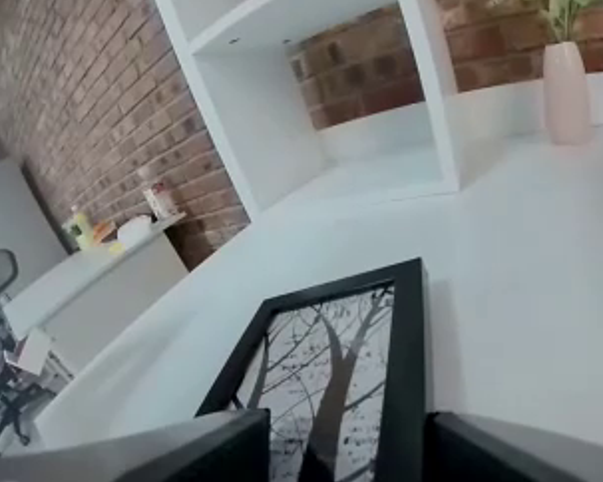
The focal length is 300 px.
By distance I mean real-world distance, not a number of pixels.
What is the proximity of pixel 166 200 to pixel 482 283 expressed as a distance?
3.121 ft

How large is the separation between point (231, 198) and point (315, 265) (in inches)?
26.82

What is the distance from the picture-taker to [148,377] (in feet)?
0.686

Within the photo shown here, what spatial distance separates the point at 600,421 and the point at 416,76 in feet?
1.849

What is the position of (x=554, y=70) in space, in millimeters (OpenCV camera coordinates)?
(282, -206, 250)

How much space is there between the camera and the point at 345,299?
0.155 meters

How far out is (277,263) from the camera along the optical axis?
0.287 metres

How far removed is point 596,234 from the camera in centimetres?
14.7

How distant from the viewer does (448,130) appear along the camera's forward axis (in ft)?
0.803

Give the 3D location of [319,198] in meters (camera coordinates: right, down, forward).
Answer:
(0.023, -0.057, 0.399)

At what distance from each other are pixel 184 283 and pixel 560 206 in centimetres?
38.0

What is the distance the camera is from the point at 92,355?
0.704 m

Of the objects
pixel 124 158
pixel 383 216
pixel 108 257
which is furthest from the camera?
pixel 124 158

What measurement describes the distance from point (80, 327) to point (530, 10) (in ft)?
3.786

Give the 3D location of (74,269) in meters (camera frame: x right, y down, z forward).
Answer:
(-0.825, 0.092, 0.979)

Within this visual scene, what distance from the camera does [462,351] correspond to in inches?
5.04

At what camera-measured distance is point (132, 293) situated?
818 millimetres

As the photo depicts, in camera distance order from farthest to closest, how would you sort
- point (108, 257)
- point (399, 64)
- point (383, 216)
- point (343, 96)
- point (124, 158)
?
1. point (124, 158)
2. point (108, 257)
3. point (343, 96)
4. point (399, 64)
5. point (383, 216)

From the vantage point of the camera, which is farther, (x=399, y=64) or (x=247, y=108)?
(x=399, y=64)

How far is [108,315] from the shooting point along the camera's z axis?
2.471ft

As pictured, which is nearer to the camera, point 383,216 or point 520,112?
point 383,216

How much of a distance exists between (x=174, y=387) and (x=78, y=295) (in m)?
0.702

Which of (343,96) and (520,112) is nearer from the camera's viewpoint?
(520,112)
